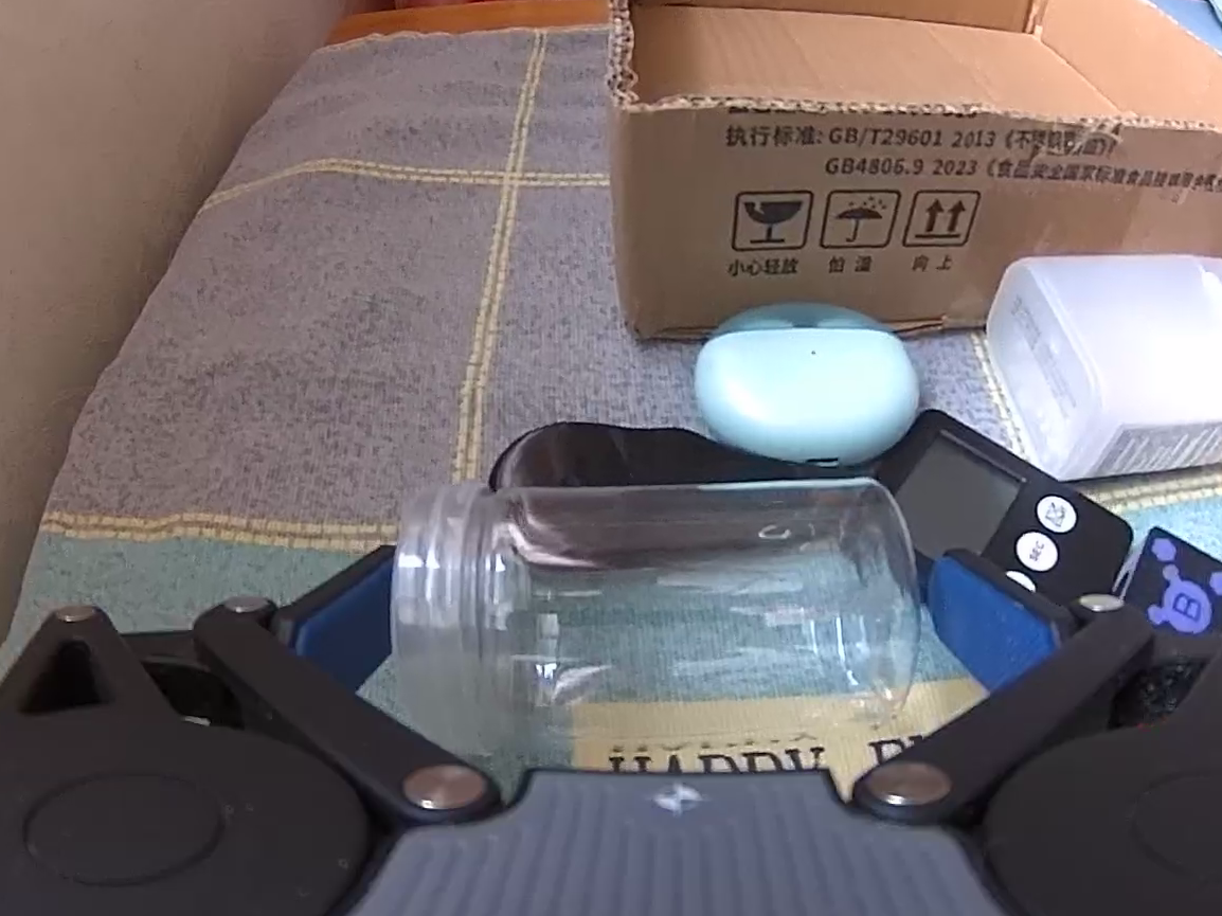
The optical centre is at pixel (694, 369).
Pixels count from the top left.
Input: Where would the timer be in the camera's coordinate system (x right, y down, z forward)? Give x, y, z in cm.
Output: [8.4, 3.5, 18.7]
